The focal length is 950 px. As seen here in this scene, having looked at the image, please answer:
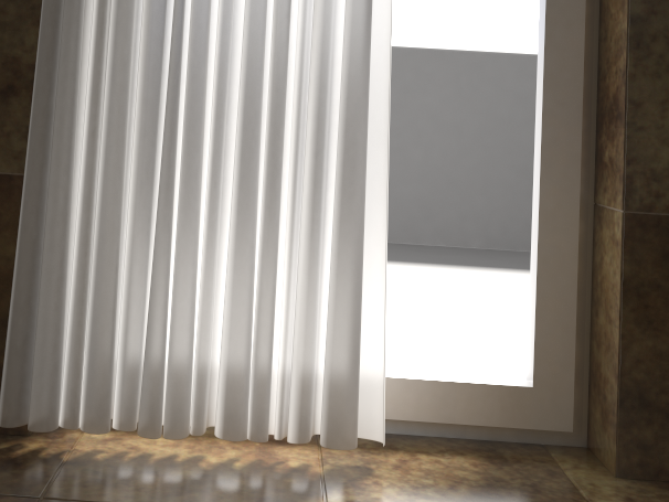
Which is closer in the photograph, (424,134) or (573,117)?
(573,117)

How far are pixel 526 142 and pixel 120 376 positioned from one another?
9.50 ft

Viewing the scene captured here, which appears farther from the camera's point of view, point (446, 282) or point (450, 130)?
point (450, 130)

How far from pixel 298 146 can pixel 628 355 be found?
532 millimetres

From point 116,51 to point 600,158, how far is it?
73 centimetres

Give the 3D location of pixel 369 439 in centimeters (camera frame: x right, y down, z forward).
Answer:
(4, 25, 140)

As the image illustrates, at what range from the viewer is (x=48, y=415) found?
130cm

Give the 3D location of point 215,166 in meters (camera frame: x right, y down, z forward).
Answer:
(-0.16, -0.11, 1.30)

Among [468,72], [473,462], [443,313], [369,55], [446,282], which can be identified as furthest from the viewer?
[468,72]

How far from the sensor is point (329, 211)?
4.43ft

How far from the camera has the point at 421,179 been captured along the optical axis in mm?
3947

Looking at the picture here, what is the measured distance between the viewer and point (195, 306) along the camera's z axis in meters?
1.36

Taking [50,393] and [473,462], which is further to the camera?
[473,462]

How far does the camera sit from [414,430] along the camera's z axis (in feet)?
5.01

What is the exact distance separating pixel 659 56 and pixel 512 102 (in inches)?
103

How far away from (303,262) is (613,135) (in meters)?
0.49

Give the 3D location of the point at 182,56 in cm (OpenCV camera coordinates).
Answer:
(-21, -27, 130)

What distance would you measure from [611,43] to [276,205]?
0.55m

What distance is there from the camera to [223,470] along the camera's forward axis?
1318 mm

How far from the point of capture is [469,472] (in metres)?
1.39

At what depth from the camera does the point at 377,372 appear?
4.54ft

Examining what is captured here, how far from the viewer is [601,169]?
146 centimetres

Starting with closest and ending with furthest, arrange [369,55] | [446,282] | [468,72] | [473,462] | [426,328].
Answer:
[369,55], [473,462], [426,328], [446,282], [468,72]
